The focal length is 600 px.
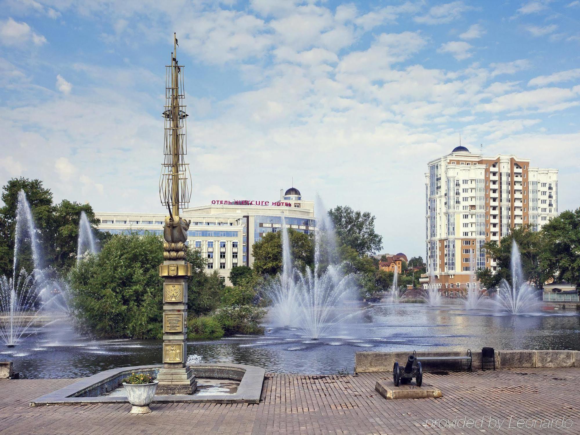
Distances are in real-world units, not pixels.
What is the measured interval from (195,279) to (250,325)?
5557 mm

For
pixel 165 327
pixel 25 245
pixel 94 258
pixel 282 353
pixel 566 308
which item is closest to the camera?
pixel 165 327

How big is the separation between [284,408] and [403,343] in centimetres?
2047

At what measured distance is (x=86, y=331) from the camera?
1433 inches

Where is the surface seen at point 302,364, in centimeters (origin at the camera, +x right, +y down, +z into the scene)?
(52, 592, 2412)

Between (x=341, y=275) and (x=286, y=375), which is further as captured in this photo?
(x=341, y=275)

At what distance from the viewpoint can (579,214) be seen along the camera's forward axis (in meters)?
73.1

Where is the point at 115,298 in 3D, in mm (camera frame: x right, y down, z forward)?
(-10211, 4745, 35156)

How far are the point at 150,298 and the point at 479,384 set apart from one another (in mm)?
23872

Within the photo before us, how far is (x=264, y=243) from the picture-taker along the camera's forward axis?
248 feet

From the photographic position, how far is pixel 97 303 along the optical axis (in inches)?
1375

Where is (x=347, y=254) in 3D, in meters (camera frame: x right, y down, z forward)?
(7.28, 4.70, 76.31)

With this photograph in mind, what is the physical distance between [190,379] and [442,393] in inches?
247

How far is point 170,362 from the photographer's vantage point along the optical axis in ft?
50.1

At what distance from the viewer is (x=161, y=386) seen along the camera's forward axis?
591 inches

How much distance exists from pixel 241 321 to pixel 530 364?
2265 cm

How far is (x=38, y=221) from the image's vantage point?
59312mm

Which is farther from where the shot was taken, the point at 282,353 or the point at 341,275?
the point at 341,275

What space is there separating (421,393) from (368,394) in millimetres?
1337

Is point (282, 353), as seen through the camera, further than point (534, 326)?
No

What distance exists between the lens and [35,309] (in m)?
57.6

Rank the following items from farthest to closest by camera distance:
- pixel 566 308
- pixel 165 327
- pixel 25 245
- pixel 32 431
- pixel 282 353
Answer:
pixel 566 308 > pixel 25 245 > pixel 282 353 > pixel 165 327 > pixel 32 431

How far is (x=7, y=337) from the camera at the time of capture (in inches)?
1427
